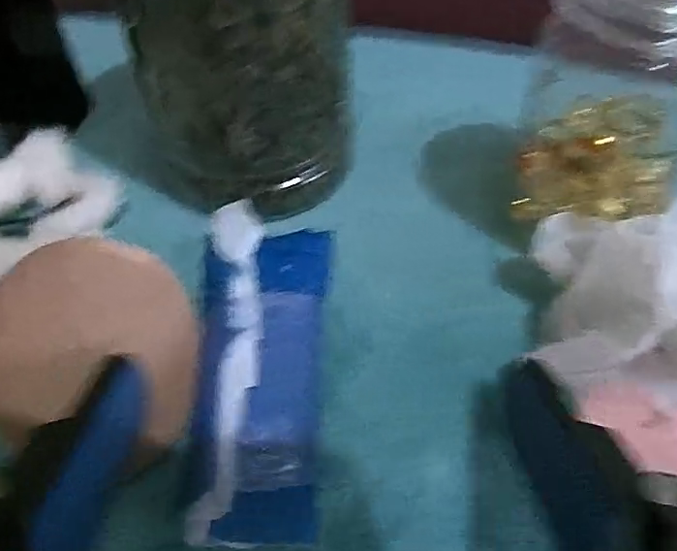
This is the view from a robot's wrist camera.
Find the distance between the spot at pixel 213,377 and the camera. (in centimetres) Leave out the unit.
11.7
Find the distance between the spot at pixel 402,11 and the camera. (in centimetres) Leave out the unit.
20.4
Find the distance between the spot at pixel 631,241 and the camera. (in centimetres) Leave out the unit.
11.9
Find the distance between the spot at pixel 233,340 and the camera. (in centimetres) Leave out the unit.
12.1
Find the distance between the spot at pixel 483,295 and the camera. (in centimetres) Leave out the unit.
14.2
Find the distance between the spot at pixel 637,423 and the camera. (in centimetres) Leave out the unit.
11.9
